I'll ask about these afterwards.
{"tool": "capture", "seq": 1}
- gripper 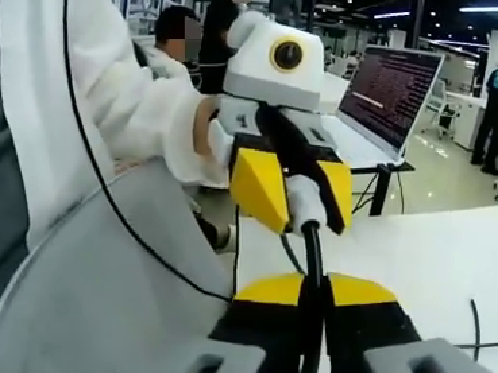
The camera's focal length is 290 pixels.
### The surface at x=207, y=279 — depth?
about 0.38 m

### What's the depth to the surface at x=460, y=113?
about 3.20 m

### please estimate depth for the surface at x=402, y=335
about 0.06 m

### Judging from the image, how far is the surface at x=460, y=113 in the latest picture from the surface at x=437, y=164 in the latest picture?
about 1.31 m

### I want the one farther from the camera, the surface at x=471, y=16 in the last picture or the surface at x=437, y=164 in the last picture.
the surface at x=471, y=16 in the last picture

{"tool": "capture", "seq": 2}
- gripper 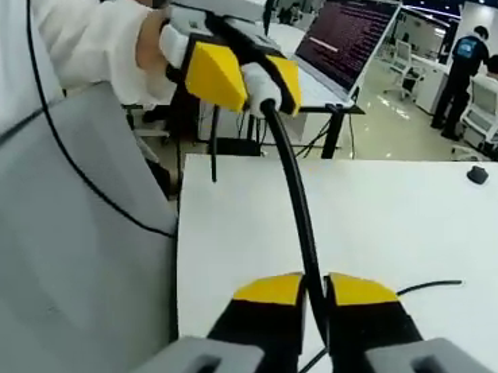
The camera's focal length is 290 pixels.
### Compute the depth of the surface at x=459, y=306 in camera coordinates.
about 0.32 m

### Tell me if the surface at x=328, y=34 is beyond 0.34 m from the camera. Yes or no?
yes

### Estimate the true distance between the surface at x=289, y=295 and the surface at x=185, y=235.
about 0.35 m

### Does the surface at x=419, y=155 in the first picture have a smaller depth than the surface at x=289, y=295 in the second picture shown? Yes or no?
no

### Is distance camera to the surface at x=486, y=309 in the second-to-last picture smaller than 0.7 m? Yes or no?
yes

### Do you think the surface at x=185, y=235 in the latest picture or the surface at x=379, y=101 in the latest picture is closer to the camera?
the surface at x=185, y=235 in the latest picture

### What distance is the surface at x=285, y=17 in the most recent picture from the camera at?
about 4.44 m

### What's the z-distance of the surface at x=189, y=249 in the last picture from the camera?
about 0.41 m

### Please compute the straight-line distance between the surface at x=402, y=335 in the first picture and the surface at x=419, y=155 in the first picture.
about 3.57 m

